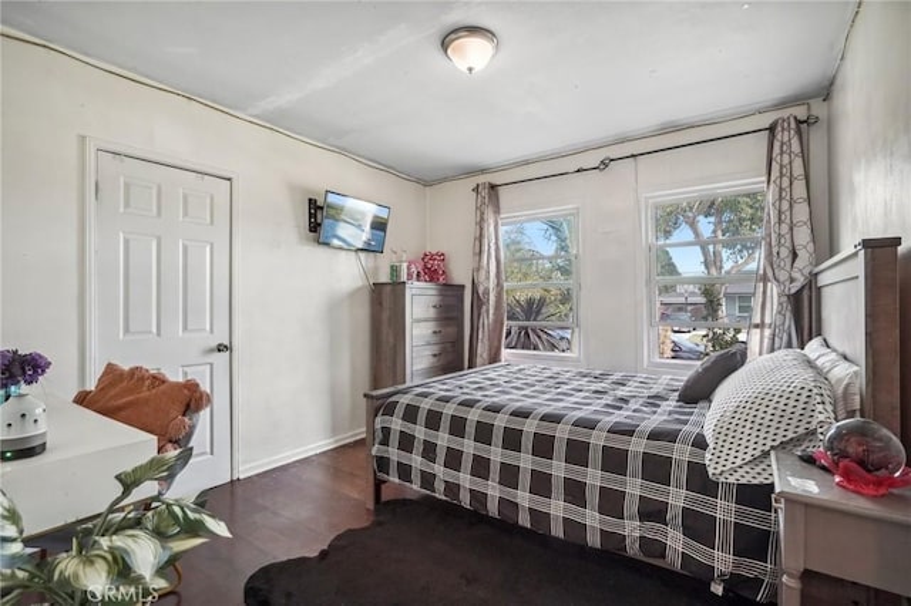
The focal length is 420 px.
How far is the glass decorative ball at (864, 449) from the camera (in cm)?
108.6
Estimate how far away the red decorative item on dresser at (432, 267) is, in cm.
438.3
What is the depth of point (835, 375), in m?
1.460
